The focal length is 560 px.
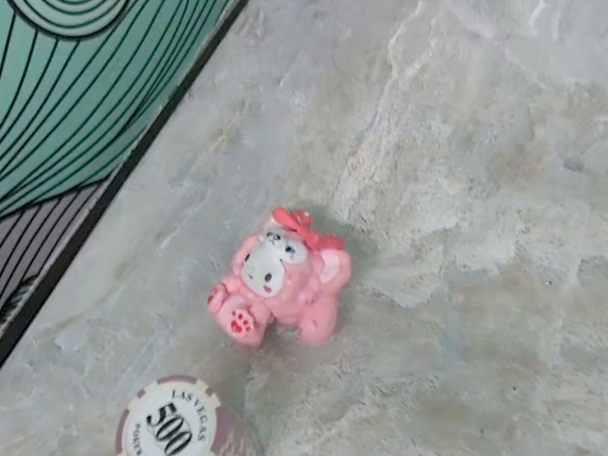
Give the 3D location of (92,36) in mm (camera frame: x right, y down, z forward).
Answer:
(-131, -112, 392)

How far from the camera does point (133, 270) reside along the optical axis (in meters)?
0.33

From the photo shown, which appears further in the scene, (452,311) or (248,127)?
(248,127)

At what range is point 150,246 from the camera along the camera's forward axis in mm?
338

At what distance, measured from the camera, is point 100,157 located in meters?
0.42

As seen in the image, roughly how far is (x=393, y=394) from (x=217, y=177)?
165mm

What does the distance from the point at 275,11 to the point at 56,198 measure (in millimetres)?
192

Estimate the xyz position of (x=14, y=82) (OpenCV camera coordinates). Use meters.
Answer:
(-0.161, -0.075, 0.354)

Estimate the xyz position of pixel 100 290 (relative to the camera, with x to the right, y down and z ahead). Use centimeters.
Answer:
(-10.9, 3.4, 32.9)

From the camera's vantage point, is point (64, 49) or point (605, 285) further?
point (64, 49)

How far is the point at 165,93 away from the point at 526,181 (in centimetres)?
28.4

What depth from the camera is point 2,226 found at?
368 millimetres

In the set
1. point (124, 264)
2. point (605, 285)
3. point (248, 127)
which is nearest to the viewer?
point (605, 285)

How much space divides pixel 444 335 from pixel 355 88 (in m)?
0.17

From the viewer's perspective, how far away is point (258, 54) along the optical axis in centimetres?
40.6

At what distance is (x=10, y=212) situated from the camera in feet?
1.22

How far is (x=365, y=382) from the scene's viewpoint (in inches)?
10.80

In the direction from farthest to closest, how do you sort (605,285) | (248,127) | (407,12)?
(407,12) → (248,127) → (605,285)

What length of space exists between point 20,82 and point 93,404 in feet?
0.59

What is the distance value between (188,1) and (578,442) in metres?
0.40

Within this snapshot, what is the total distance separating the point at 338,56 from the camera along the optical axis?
0.39 metres

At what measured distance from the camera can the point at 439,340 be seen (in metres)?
0.28
